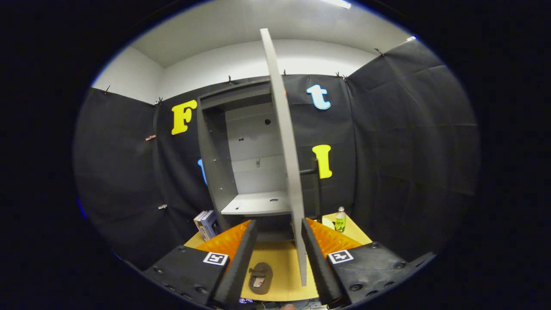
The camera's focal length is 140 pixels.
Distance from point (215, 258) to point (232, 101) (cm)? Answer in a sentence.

Measured point to point, point (232, 101) and point (215, 258) are 62.9cm apart.

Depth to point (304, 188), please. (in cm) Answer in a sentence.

The estimated depth of point (304, 188) from the camera is 105.8cm.

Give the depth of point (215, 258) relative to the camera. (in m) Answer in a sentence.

In camera coordinates, point (215, 258) has a depth of 0.059m.

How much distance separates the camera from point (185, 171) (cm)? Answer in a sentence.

Measured from the camera, point (185, 171) is 95.4cm away.

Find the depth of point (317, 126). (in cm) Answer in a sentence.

Along the camera's viewing axis, point (317, 126) is 107.1cm out.

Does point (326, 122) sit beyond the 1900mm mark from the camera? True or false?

False

